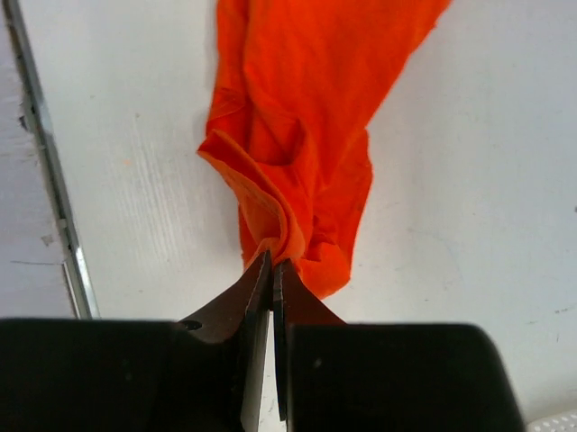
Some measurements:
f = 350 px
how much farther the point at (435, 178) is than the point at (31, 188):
0.044 m
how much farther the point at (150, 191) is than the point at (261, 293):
0.203 m
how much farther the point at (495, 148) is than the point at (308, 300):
0.239 m
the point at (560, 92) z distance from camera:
0.330 m
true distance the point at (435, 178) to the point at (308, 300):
0.280 m
